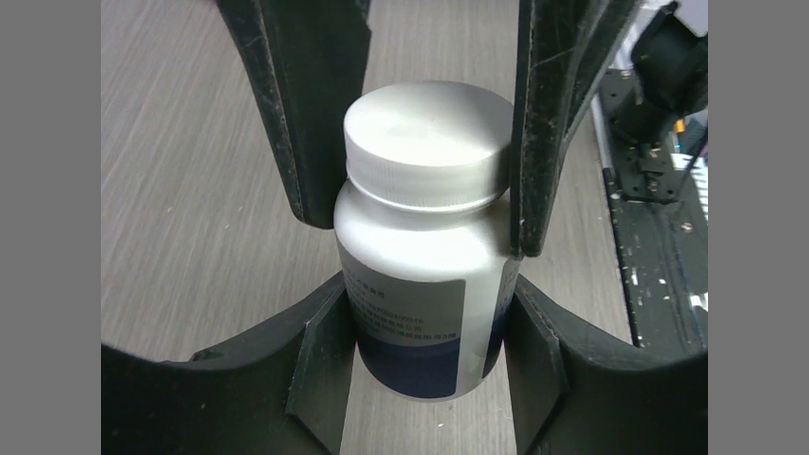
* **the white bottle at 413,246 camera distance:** 88 millimetres
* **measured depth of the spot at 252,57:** 85 millimetres
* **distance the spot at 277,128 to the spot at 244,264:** 313 millimetres
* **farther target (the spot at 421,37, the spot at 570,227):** the spot at 421,37
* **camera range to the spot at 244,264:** 377 millimetres
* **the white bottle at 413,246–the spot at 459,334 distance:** 31 millimetres
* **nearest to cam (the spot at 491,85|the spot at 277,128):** the spot at 277,128
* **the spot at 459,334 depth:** 105 millimetres
